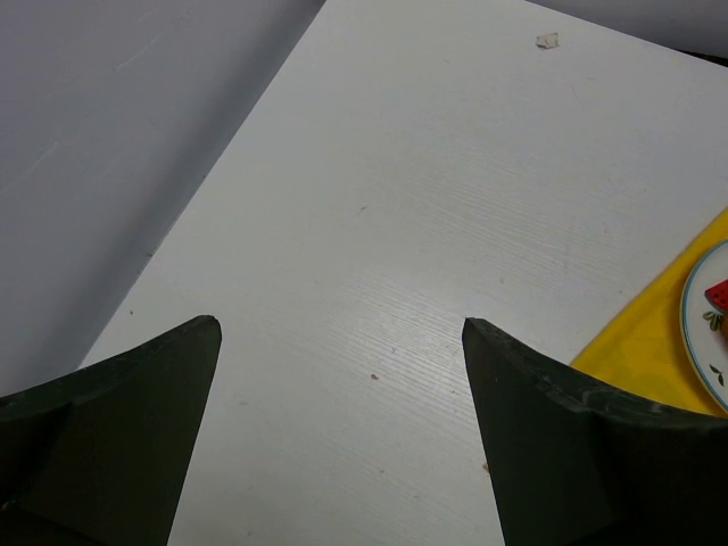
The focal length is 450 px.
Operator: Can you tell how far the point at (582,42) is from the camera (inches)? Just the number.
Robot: 20.5
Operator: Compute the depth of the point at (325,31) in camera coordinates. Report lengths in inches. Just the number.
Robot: 21.2
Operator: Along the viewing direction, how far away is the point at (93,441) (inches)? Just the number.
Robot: 3.2
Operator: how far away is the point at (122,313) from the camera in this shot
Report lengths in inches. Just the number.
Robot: 17.1
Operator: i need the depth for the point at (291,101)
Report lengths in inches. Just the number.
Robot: 20.0
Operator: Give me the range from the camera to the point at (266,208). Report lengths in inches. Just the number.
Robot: 18.3
